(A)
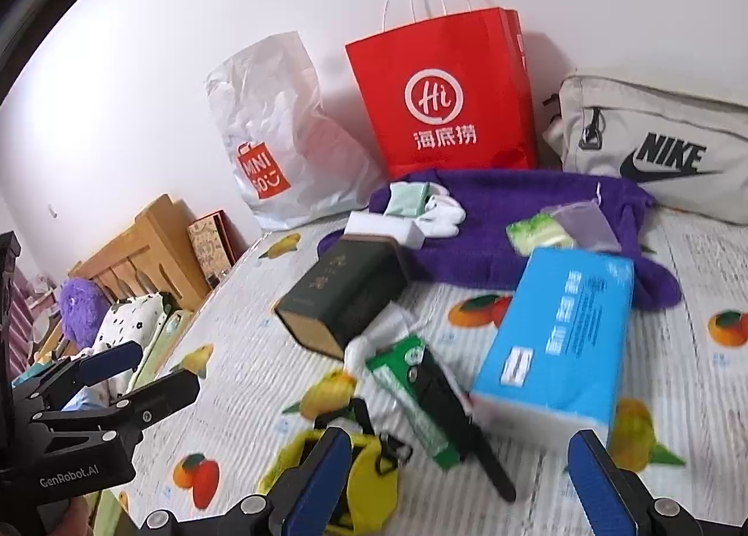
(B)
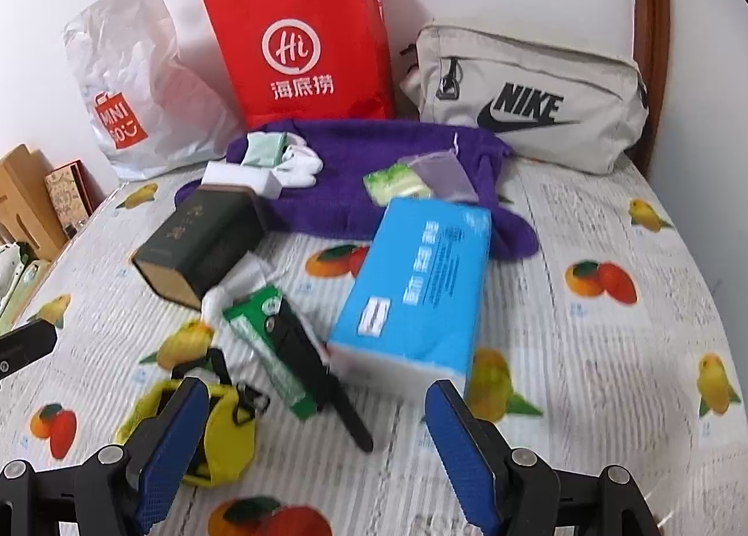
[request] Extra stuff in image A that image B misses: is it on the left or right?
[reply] Left.
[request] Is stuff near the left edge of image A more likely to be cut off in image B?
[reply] Yes.
